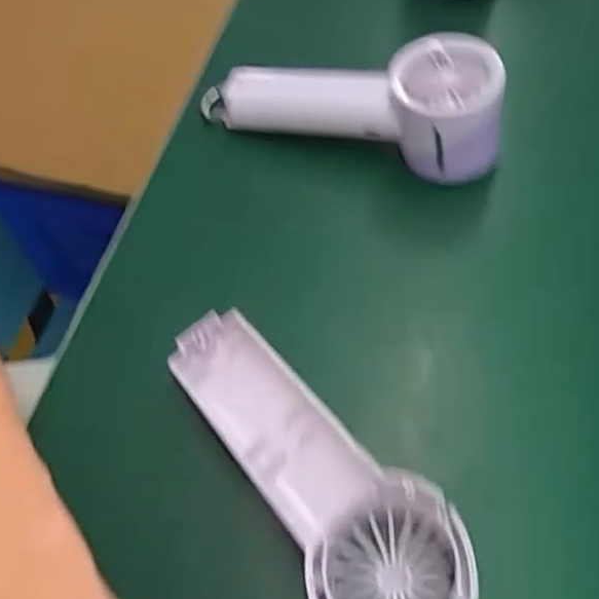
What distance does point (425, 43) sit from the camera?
363 millimetres

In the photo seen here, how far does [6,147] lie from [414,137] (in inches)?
17.74

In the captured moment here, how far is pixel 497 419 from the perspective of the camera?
77.3 centimetres

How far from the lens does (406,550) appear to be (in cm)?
28.6

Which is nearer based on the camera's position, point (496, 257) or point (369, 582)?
point (369, 582)

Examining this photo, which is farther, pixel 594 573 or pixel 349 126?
pixel 594 573

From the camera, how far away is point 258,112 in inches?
15.95

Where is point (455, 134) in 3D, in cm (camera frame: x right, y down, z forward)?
(8.5, -9.1, 33.8)

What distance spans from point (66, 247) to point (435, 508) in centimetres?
94.9

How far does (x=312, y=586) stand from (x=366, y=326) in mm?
504

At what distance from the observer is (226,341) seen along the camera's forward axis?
0.340 m

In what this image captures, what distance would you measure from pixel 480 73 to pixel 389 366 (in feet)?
1.547

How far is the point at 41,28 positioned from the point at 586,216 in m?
0.559

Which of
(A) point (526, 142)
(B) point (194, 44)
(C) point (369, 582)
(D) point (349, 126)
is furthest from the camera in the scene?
(A) point (526, 142)

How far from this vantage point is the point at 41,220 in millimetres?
1042

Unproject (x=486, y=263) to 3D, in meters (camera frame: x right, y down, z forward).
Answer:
(0.207, -0.044, 0.712)

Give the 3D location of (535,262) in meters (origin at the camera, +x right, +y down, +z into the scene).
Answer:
(0.259, -0.045, 0.702)

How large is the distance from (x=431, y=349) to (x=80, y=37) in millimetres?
501

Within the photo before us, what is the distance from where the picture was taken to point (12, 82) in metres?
0.585

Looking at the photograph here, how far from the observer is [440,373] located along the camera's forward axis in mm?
774

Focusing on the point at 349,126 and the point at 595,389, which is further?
the point at 595,389

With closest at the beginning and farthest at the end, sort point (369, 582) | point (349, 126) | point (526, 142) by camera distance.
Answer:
point (369, 582)
point (349, 126)
point (526, 142)

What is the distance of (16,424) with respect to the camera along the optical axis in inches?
11.48
